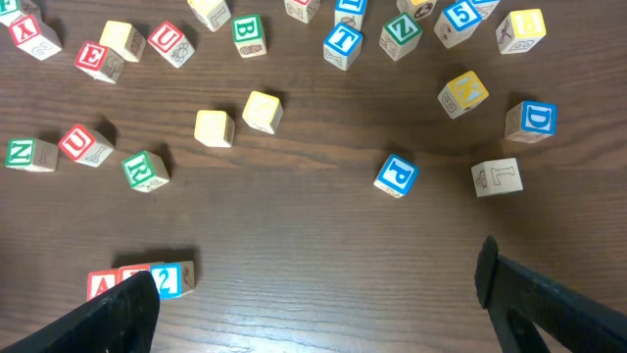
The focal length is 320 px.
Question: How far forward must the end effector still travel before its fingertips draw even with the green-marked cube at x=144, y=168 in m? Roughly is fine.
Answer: Roughly 0.21 metres.

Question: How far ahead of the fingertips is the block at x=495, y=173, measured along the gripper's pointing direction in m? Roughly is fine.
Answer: Roughly 0.20 metres.

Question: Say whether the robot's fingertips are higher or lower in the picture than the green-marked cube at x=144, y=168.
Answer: Lower.

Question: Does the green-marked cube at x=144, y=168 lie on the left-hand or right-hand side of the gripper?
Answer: Left.

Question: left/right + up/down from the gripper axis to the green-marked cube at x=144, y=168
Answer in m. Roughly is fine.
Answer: 0.16 metres left / 0.05 metres down.

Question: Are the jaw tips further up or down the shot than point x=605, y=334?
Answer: Up.

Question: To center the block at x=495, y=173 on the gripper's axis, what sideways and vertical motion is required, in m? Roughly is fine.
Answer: 0.17 metres right / 0.05 metres down.

